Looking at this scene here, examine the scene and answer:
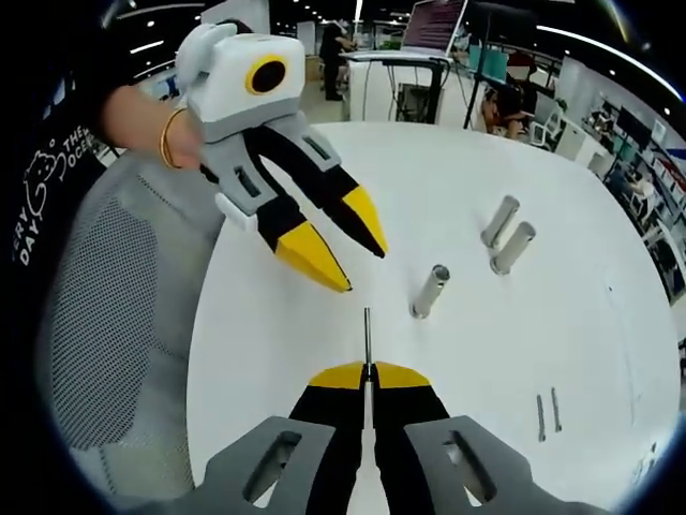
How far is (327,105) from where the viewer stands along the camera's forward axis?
256.0cm

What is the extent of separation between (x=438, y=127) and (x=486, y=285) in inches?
16.76

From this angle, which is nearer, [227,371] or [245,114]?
[245,114]

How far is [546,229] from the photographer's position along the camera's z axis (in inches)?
10.30

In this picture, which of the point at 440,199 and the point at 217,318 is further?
the point at 440,199

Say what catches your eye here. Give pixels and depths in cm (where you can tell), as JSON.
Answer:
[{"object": "cotter pin", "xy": [367, 335]}, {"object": "single pin", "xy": [430, 292], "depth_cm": 15.5}]

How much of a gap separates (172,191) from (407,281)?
11.93 inches

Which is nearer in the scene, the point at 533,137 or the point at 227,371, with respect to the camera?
the point at 227,371

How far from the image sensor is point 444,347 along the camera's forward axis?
6.81 inches

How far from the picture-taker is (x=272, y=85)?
9.7cm

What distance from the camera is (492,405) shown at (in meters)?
0.139

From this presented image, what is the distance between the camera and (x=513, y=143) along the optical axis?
1.506ft

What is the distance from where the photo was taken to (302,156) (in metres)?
0.137

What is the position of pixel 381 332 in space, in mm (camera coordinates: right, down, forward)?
(19, 59, 182)

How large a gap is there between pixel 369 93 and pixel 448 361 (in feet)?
6.555

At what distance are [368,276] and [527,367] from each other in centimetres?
18.6

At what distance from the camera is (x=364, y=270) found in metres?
0.217

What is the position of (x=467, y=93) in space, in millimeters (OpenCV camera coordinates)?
(919, -1398, 1338)
